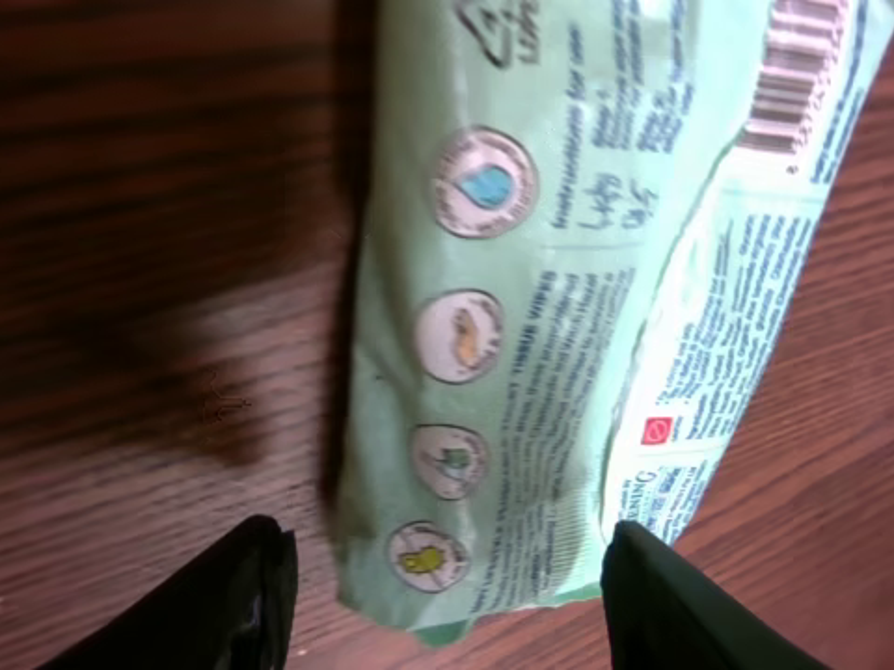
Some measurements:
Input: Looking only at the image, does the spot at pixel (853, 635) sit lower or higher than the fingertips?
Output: lower
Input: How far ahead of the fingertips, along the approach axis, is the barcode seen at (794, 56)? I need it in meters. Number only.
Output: 0.016
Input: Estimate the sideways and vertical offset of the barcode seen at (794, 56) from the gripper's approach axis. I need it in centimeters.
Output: right 4.7 / up 7.1
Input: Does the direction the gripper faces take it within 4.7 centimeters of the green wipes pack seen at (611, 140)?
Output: no
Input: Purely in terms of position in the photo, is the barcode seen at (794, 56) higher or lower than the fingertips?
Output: higher
